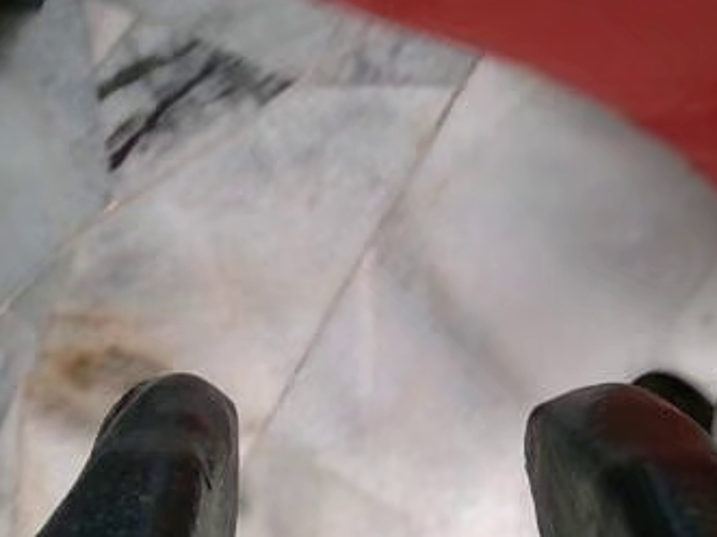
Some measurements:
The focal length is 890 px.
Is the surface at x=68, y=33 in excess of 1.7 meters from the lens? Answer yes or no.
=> No.
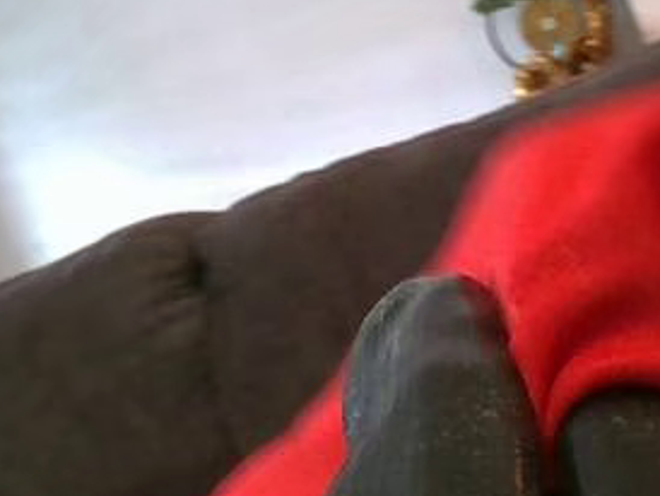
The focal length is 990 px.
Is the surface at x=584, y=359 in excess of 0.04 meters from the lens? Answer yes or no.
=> Yes.
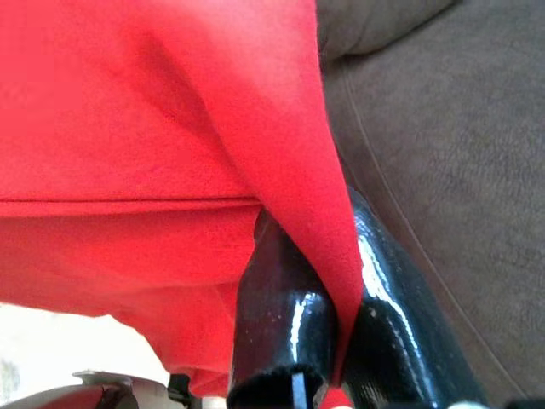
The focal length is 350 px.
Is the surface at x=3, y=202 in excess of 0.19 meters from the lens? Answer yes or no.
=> No.
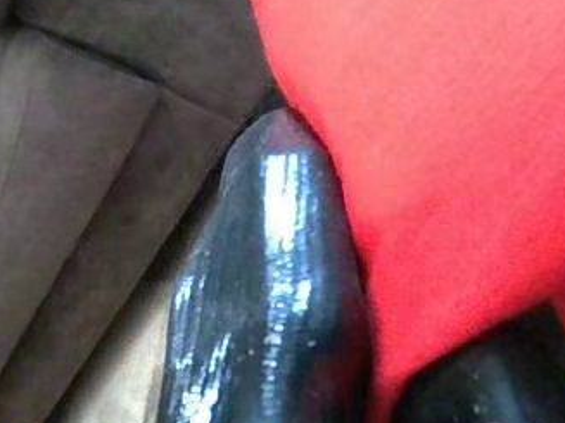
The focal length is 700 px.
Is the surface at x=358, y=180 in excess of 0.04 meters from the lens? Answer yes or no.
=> Yes.
